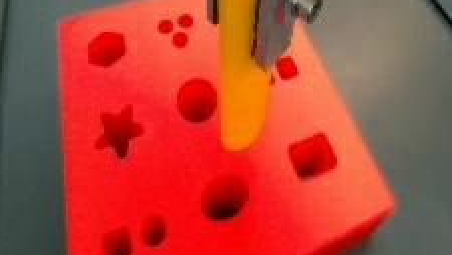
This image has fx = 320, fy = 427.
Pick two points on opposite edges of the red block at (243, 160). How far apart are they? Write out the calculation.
Actual size ≈ 23.5 cm
Edge pixels: (67, 171), (368, 153)
Size in pixels = √((368 - 67)² + (171 - 153)²) = 302 px
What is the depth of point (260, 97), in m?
0.166
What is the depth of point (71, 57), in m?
0.284
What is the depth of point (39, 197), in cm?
27.2
